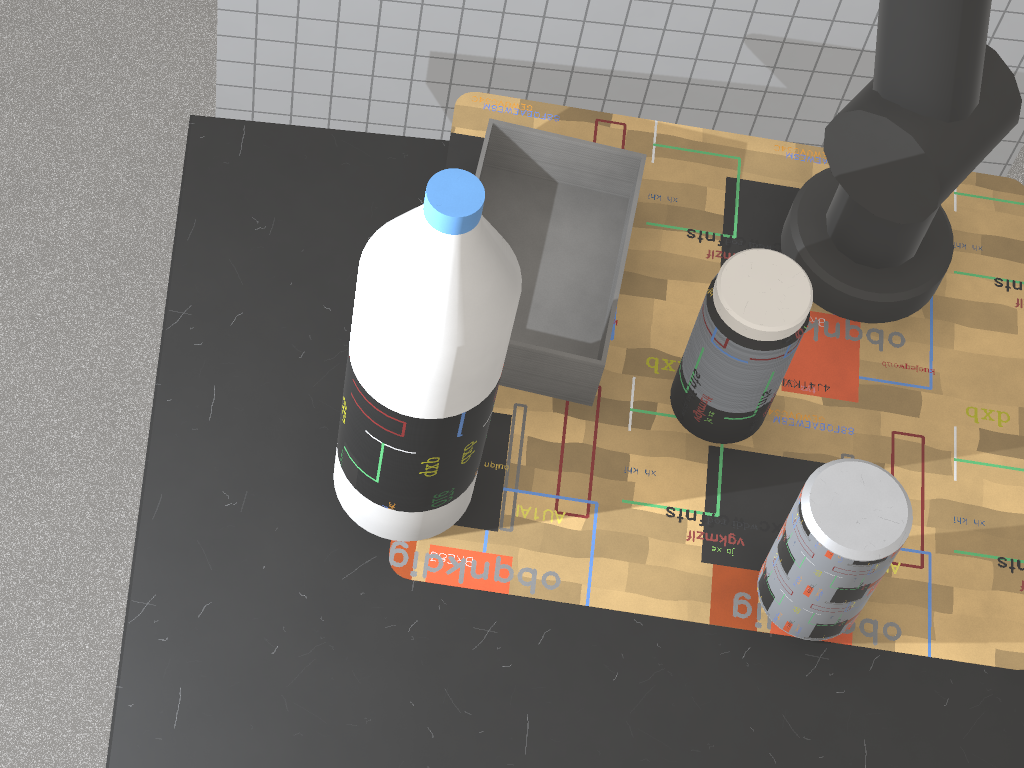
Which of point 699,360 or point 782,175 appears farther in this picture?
point 782,175

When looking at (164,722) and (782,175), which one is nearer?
(164,722)

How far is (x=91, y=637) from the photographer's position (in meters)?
2.305

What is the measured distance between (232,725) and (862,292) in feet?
1.641

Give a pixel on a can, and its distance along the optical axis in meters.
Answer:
(834, 548), 1.257 meters

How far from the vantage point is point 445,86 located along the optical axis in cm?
199.7

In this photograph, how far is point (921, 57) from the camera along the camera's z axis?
51.09 inches

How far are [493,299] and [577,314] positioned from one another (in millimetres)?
300

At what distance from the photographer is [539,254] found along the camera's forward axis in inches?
58.02

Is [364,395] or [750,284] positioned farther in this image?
[750,284]

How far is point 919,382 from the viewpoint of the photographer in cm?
146.4

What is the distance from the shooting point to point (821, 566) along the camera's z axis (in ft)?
4.186

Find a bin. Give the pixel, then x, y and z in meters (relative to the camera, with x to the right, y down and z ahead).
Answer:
[560, 250], at (0.032, -0.089, 1.477)

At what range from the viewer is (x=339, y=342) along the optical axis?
142.4 cm

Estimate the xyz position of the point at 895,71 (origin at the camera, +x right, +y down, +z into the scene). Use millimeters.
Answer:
(229, -186, 1317)

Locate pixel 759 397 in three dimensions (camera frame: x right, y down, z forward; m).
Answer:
(0.153, 0.008, 1.368)

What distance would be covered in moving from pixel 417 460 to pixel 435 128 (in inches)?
32.82

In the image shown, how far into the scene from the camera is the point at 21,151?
8.525 ft

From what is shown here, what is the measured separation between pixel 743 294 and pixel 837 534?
0.510 ft
